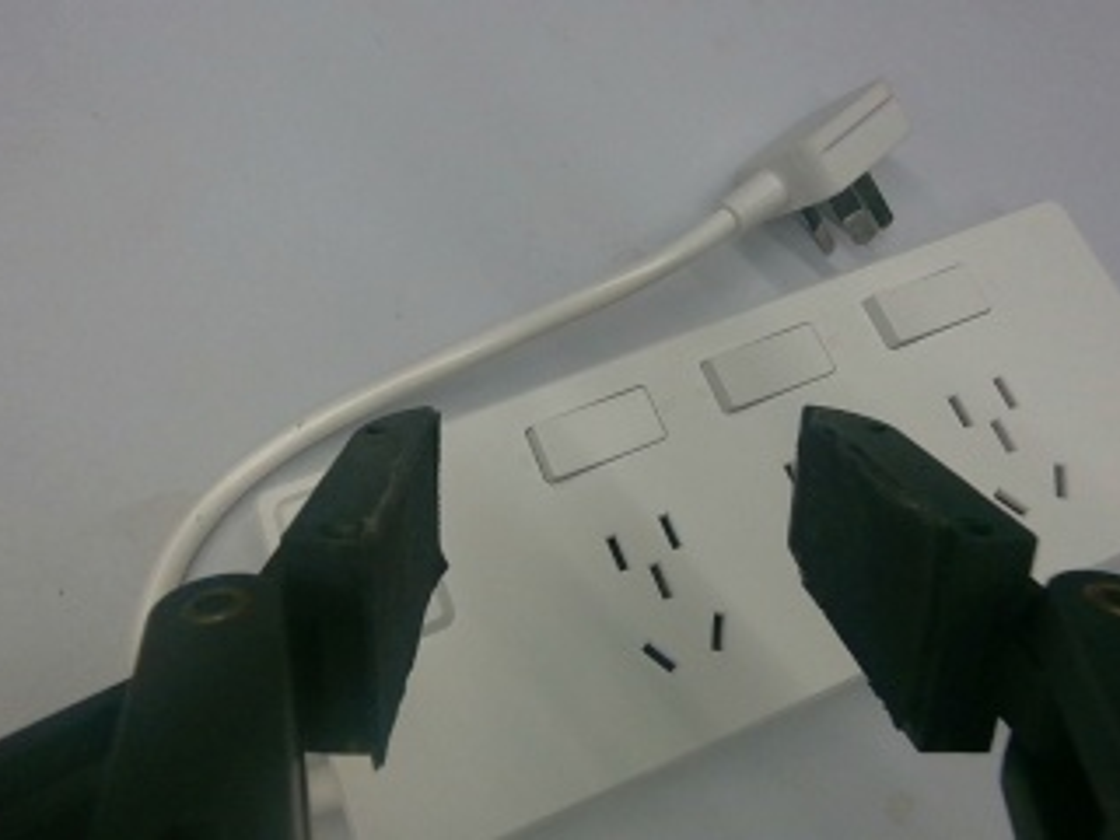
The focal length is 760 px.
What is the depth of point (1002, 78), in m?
0.235
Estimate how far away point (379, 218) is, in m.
0.217
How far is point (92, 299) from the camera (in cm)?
20.8
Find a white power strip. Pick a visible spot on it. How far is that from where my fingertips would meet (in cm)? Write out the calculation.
Where the fingertips would meet: at (608, 463), depth ≈ 11.2 cm
White power strip: at (628, 635), depth ≈ 16.1 cm
Forward = object depth - fingertip depth = 16.1 - 11.2 = 4.9 cm
Right of the fingertips ≈ 0.8 cm
Down from the fingertips ≈ 3.9 cm
Straight-line distance = √(forward² + right² + down²) = √(4.9² + 0.8² + 3.9²) = 6.3 cm
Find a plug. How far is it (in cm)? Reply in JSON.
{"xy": [810, 183], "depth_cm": 19.0}
